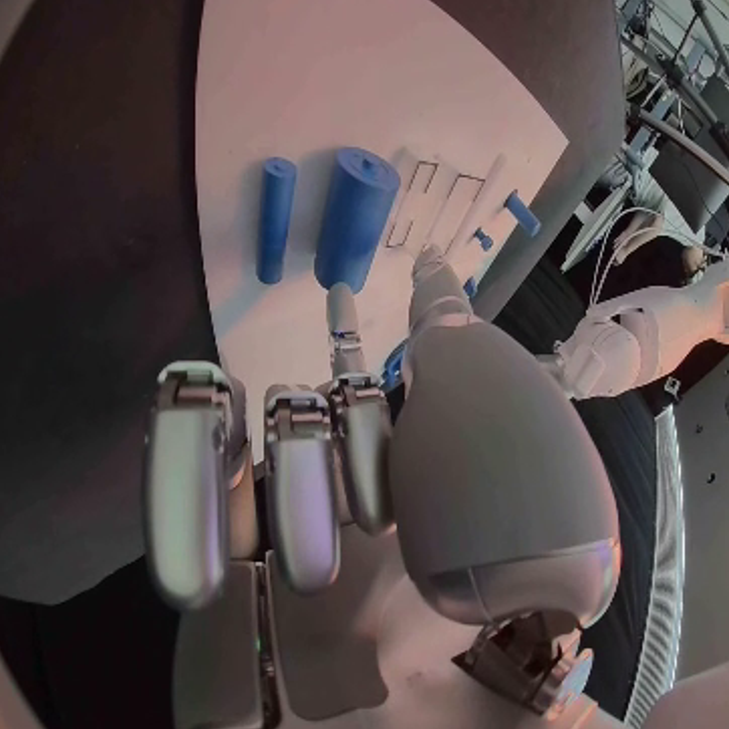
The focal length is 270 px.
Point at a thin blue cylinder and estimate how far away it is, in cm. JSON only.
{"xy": [280, 218], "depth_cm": 10.6}
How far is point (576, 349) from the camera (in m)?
0.349
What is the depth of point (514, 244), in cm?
43.4
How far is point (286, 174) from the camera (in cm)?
9.5
